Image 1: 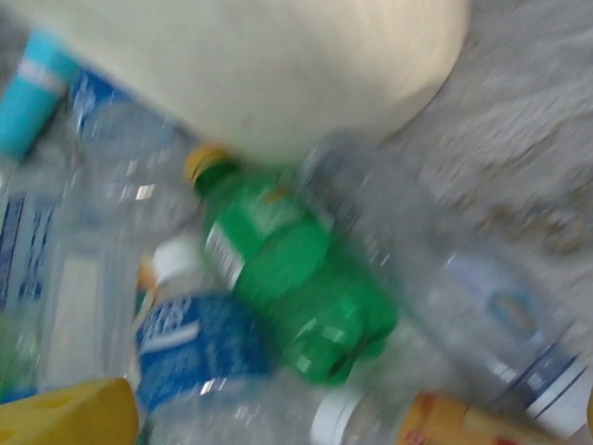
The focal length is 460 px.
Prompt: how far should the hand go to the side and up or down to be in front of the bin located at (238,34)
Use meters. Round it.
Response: Slide 0.05 metres left and 0.06 metres up.

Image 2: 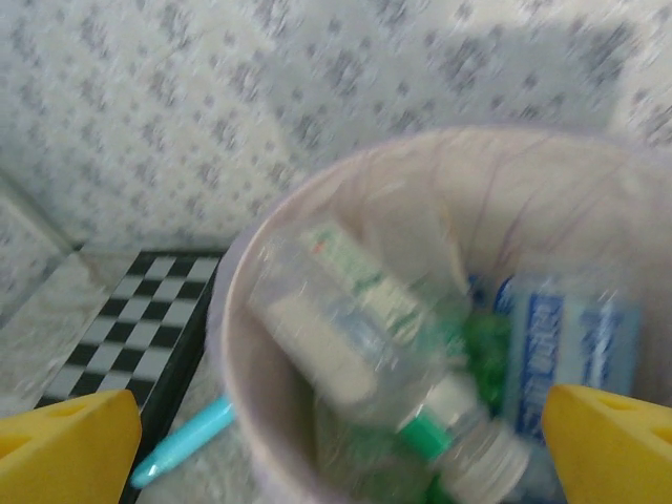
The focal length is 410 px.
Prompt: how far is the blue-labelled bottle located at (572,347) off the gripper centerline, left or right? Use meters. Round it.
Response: Estimate: 0.11 metres right.

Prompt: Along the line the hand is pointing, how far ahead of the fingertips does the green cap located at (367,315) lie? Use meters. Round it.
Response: About 0.10 metres, forward only.

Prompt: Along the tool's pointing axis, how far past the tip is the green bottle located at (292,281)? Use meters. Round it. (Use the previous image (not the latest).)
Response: That'd be 0.12 metres.

